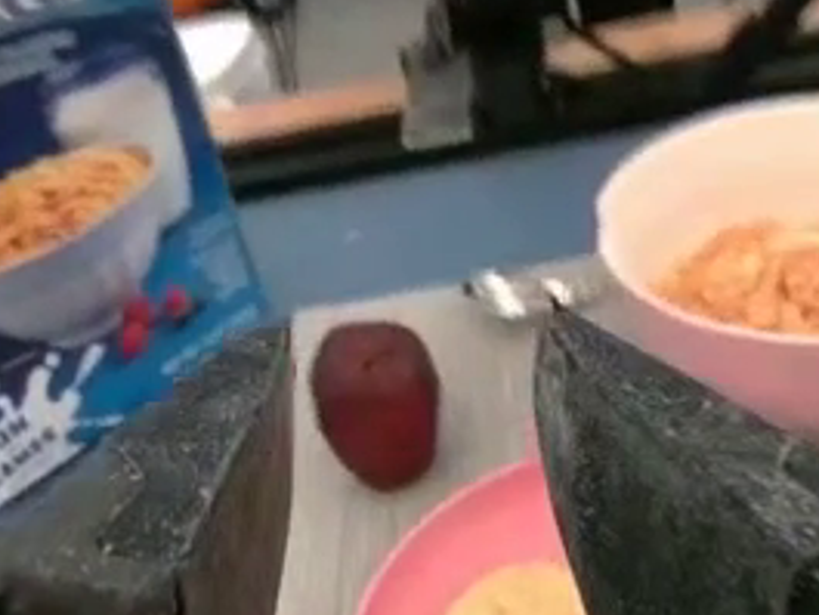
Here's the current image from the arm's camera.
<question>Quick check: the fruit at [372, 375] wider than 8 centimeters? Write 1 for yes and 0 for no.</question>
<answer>0</answer>
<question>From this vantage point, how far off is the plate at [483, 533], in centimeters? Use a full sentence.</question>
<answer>Along the camera's viewing axis, the plate at [483, 533] is 40.7 centimeters out.</answer>
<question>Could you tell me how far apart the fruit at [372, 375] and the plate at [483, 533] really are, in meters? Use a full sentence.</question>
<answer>From the fruit at [372, 375] to the plate at [483, 533] it is 0.079 meters.</answer>
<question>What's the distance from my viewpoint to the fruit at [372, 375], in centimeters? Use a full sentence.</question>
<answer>The camera sees the fruit at [372, 375] at a depth of 43.1 centimeters.</answer>
